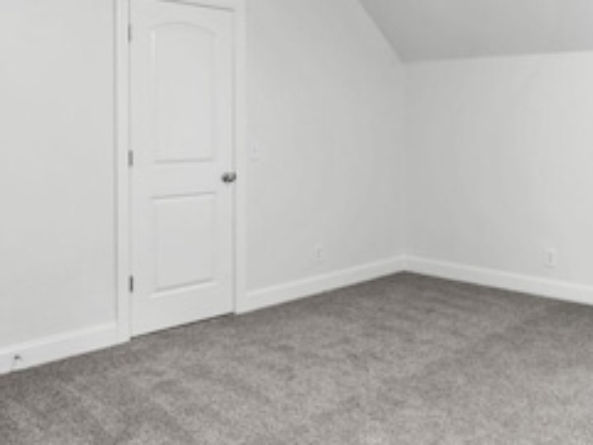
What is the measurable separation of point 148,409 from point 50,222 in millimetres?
1263

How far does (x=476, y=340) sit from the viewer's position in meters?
4.38

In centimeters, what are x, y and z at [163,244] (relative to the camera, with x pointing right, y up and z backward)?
(-82, -11, -470)

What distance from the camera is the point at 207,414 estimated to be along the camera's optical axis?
136 inches

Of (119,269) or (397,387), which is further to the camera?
(119,269)

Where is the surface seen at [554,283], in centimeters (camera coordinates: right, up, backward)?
(190, -43, -525)

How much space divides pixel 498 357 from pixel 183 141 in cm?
233

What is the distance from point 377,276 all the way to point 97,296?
8.02 feet

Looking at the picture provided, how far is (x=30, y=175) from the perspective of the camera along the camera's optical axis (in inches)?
160

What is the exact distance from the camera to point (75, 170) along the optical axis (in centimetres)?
423

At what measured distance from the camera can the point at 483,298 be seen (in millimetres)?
5308

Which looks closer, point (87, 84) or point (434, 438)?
point (434, 438)

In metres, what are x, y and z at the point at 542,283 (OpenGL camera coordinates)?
(1.83, -0.44, -5.33)

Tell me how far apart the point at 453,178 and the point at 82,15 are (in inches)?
124

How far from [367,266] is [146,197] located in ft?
6.95

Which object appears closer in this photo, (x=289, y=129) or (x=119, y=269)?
(x=119, y=269)

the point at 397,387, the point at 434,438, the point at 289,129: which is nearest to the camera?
the point at 434,438

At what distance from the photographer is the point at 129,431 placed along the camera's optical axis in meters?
3.30

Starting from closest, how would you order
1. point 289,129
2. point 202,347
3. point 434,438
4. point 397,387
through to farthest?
point 434,438
point 397,387
point 202,347
point 289,129

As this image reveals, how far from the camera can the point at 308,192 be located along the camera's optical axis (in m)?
5.49

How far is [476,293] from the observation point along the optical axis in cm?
546

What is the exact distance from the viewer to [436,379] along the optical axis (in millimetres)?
3779

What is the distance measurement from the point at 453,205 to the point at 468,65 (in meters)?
1.15
